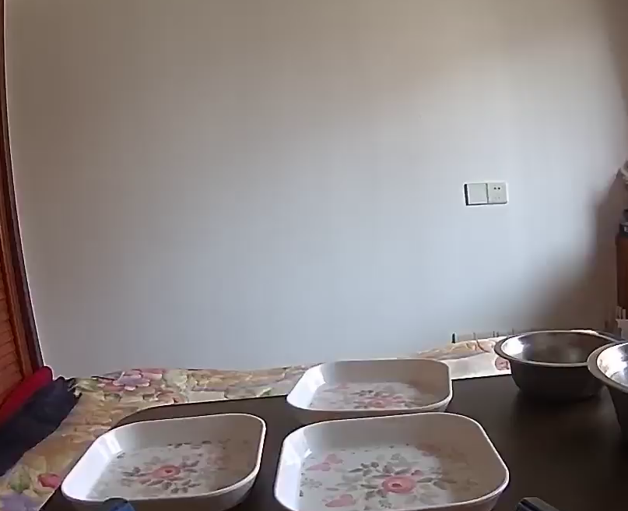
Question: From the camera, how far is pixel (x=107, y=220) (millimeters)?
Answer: 2257 millimeters.

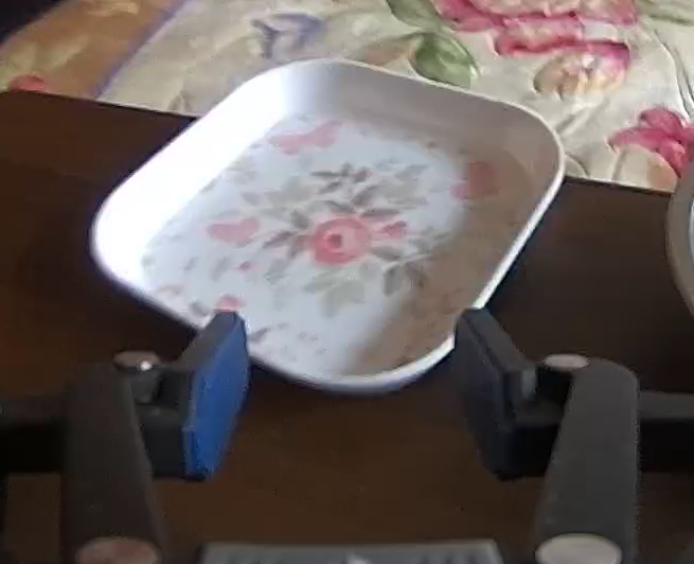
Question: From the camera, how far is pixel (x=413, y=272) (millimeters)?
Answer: 270 millimeters.

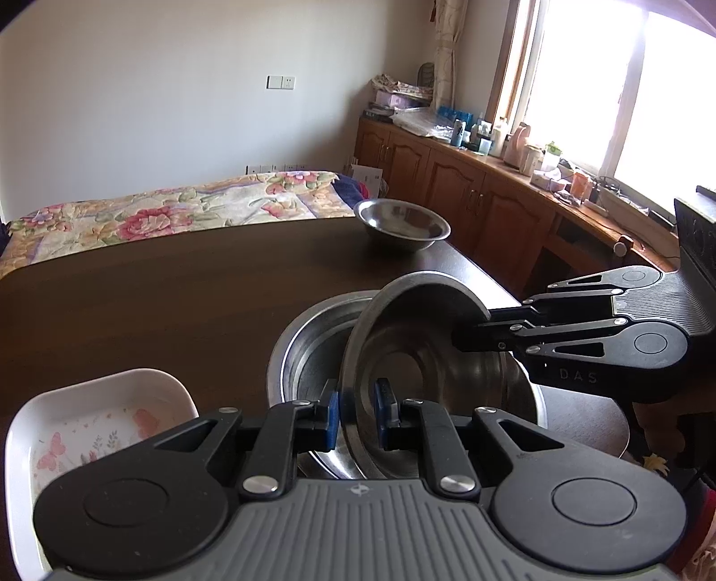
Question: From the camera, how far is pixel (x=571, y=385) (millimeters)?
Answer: 132 millimeters.

